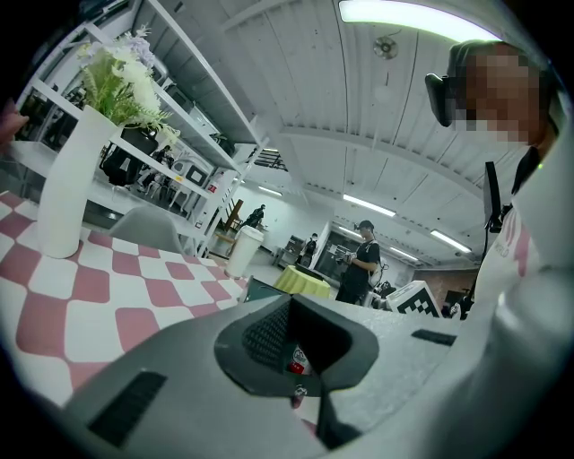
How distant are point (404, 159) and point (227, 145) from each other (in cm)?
232.1

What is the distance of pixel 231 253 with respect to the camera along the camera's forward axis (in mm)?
466

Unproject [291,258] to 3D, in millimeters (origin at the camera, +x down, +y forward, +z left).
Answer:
(1090, 4565, -100)

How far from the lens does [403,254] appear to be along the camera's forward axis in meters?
3.971

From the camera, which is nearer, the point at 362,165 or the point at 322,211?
the point at 362,165

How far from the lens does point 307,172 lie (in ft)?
12.033

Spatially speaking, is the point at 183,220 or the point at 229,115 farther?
the point at 183,220

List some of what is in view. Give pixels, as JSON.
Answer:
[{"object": "person", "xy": [360, 264]}, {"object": "vase", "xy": [77, 178]}]

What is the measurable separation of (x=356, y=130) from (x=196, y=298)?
2.559 meters

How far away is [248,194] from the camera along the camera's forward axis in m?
5.483

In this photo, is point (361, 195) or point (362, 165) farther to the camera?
point (361, 195)

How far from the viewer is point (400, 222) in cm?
308.4

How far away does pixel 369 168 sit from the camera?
2.327 m

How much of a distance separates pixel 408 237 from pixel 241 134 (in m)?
5.248

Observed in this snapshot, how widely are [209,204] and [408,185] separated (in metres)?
3.400

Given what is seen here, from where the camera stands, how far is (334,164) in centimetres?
276.6

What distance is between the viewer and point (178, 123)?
821mm

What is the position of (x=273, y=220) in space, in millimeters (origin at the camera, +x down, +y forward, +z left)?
(-219, 4937, 518)
